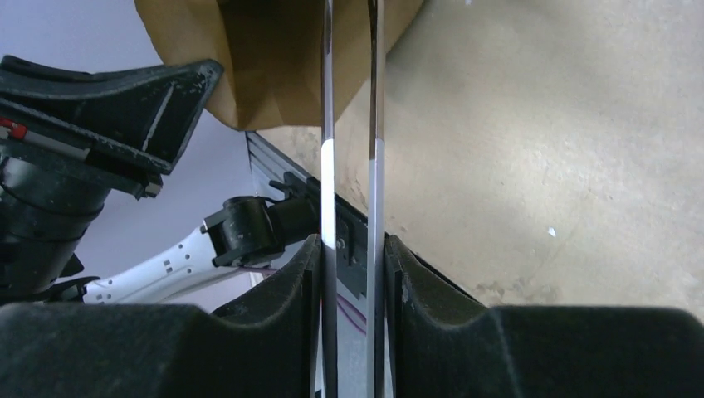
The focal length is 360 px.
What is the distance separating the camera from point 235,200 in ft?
1.538

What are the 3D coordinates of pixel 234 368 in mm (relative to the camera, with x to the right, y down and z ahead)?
(-16, 22, 47)

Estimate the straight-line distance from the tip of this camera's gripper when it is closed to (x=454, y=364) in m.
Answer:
0.102

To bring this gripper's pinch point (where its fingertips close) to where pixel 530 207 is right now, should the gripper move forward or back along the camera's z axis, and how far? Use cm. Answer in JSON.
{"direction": "forward", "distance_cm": 9.2}

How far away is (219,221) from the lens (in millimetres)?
452

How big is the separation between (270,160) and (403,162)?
381mm

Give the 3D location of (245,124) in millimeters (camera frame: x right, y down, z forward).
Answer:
(-87, -60, 273)

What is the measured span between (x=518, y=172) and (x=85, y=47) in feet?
2.043

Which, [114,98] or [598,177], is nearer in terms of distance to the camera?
[598,177]

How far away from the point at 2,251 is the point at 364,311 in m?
0.372

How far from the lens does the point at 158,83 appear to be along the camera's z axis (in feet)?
0.761

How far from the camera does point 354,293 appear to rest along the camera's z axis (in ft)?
1.635

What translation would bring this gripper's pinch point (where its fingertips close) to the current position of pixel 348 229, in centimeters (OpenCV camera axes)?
(-1.2, 1.6, 30.8)

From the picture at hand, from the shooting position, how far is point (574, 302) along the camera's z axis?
0.765 ft

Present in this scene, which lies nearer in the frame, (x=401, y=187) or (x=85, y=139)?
(x=85, y=139)

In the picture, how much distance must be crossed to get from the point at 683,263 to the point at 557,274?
0.071m

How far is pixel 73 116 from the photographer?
0.692 feet

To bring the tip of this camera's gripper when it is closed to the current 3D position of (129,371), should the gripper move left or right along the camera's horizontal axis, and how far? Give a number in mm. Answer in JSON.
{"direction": "left", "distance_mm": 19}

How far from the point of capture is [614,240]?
0.202 meters

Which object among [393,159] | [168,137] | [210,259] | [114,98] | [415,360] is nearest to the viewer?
[415,360]

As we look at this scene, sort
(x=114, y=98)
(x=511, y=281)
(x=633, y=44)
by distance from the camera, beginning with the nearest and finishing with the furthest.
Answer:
1. (x=633, y=44)
2. (x=114, y=98)
3. (x=511, y=281)

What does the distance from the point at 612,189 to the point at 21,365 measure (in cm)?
23.7

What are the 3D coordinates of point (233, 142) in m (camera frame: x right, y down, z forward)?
(-0.254, -0.126, 0.727)

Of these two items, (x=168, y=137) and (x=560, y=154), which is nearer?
(x=560, y=154)

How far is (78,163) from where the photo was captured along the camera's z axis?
8.28 inches

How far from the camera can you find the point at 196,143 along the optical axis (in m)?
0.684

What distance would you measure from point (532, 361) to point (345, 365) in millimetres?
595
